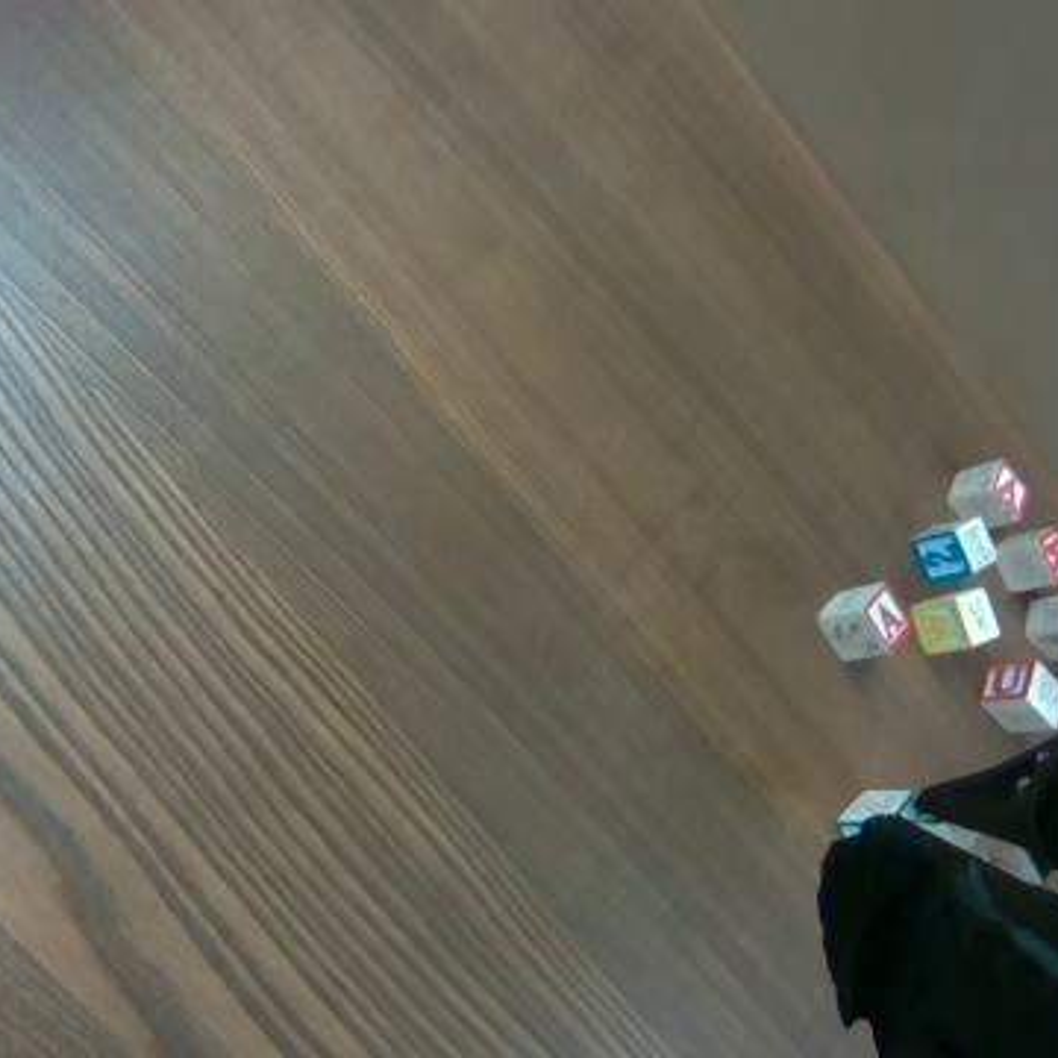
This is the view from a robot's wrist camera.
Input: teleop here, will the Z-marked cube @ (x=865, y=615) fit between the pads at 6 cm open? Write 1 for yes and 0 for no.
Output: 1
